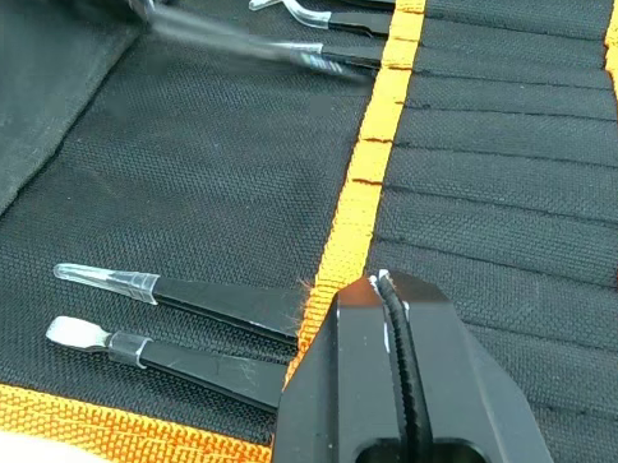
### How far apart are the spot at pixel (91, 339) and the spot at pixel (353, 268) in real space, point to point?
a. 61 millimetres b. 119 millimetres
a

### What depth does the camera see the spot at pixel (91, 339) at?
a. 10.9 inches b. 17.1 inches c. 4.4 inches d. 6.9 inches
c

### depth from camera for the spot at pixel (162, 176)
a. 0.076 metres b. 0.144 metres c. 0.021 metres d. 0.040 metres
b

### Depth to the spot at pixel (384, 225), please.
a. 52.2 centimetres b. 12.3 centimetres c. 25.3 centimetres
b

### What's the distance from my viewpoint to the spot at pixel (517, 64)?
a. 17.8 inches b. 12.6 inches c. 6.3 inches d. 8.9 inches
c

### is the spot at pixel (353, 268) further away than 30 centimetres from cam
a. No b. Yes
a

